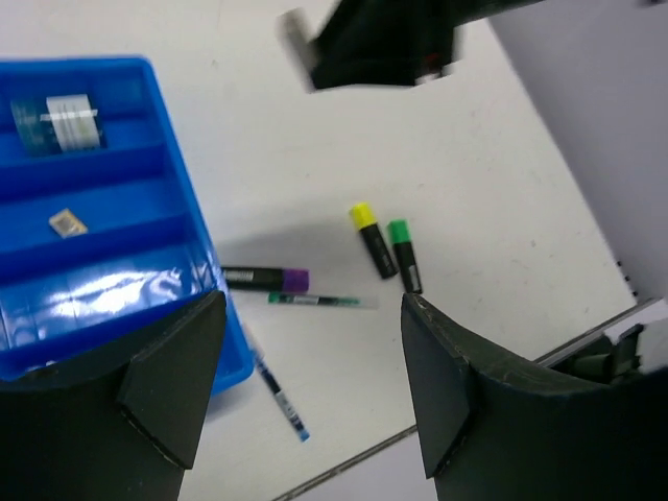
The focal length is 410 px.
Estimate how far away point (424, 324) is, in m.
0.112
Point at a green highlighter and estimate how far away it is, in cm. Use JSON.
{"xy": [400, 235], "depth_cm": 55.6}
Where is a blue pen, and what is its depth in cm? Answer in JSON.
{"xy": [279, 396], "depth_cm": 44.1}
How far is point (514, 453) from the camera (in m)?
0.061
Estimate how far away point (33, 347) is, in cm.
33.8
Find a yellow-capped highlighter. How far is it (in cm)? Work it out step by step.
Pixel: (362, 216)
Endpoints: (356, 204), (392, 275)
Size in the image = sqrt((392 - 356)**2 + (275 - 204)**2) = 80 px
Real size ~ 10.5 cm
Depth = focal length * real size / size in the image = 410 * 10.5 / 80 = 53.8 cm
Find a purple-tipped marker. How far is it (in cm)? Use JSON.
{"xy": [240, 277], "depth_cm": 46.1}
